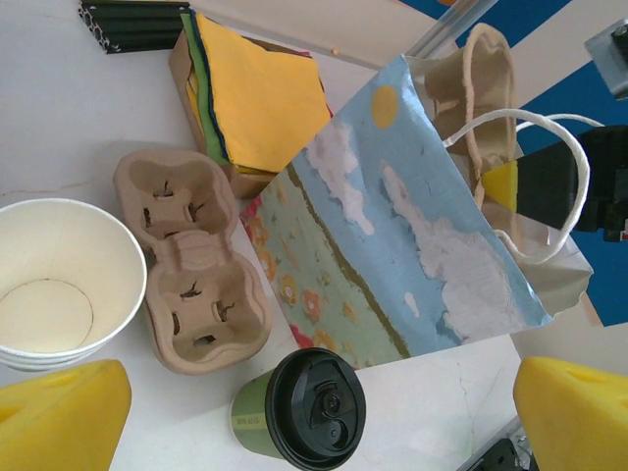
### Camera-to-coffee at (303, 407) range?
about 0.275 m

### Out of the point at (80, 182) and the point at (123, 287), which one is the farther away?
the point at (80, 182)

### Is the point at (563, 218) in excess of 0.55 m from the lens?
no

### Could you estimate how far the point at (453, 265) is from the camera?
about 0.267 m

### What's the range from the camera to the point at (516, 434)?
about 0.588 m

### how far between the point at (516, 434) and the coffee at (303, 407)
about 0.483 m

